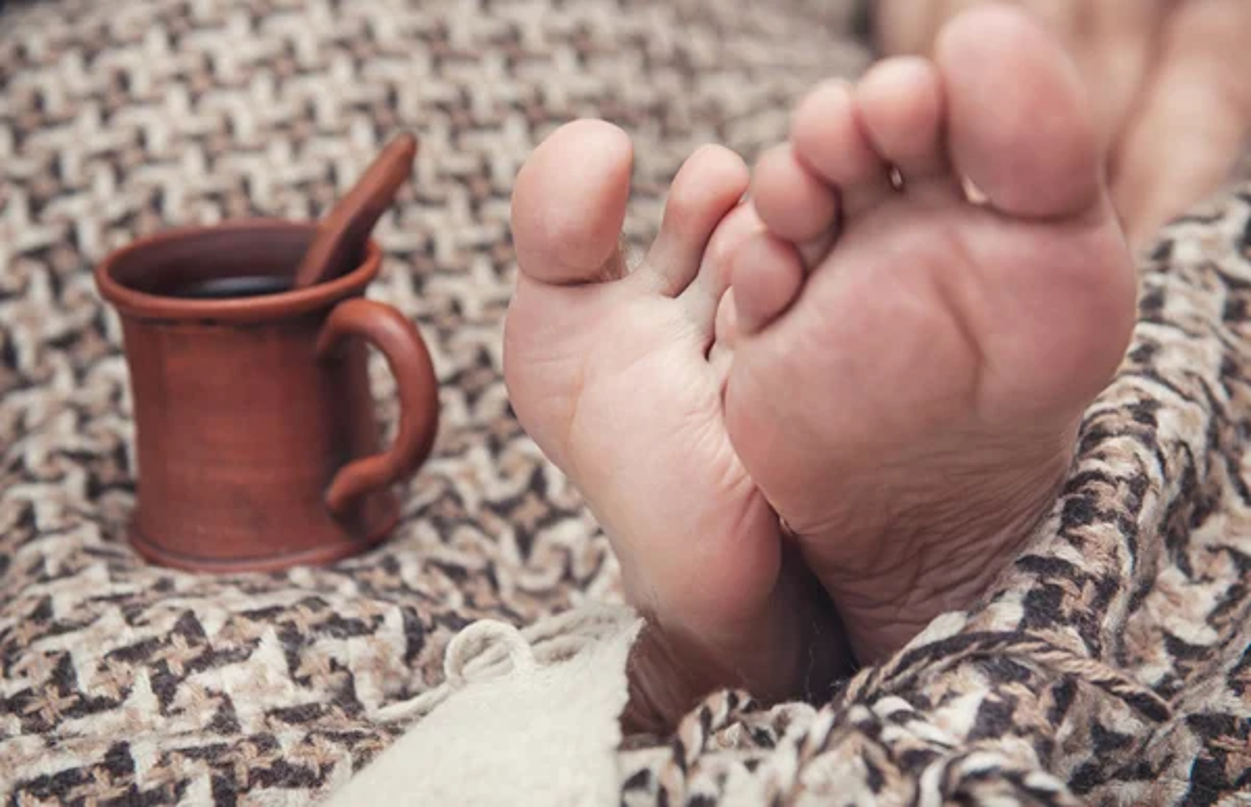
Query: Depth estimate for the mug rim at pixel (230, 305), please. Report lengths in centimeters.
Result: The mug rim at pixel (230, 305) appears at a camera distance of 59.5 centimeters.
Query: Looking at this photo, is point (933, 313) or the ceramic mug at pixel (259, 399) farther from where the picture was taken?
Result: Checking point (933, 313) against the ceramic mug at pixel (259, 399), the farther from the camera turns out to be the ceramic mug at pixel (259, 399).
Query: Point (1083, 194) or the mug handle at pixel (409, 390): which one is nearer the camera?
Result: Looking at point (1083, 194) and the mug handle at pixel (409, 390), what sits nearer the lens is point (1083, 194).
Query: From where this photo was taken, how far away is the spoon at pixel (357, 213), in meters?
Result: The camera is separated from the spoon at pixel (357, 213) by 0.624 meters.
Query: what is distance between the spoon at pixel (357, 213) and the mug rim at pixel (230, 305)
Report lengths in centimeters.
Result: From the spoon at pixel (357, 213) to the mug rim at pixel (230, 305) it is 5.3 centimeters.
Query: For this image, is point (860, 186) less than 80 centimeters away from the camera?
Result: yes
